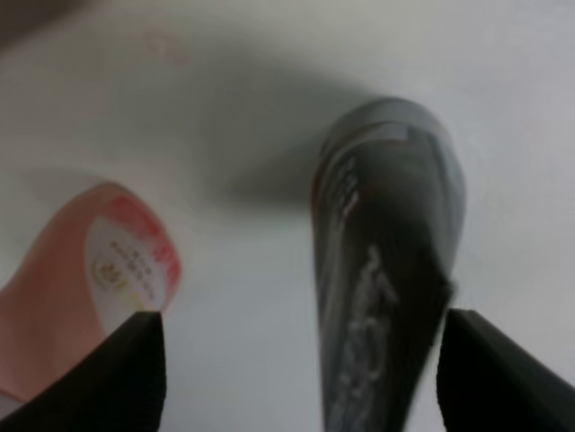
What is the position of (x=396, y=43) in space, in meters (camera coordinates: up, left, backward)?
(0.057, -0.036, -0.178)

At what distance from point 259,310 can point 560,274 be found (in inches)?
4.79

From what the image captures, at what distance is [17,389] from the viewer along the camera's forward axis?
14.3cm

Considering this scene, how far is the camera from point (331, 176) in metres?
0.20

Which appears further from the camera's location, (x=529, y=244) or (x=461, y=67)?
(x=529, y=244)

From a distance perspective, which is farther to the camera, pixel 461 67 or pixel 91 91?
pixel 91 91

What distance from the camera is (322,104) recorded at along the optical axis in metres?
0.19

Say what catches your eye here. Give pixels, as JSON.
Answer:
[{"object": "tube", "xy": [382, 261]}]

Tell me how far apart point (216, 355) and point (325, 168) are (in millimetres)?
116

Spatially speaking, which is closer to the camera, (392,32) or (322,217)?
(392,32)

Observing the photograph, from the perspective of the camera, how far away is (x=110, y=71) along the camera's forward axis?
19.7 cm

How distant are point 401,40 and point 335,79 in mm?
25

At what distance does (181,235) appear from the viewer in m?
0.23

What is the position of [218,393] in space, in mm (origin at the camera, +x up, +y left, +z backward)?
(-29, 11, -92)

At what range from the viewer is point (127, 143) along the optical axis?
21.0cm

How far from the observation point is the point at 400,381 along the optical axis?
9.2 centimetres

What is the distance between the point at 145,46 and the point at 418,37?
0.09 m

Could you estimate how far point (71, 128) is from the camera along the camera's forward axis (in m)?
0.21
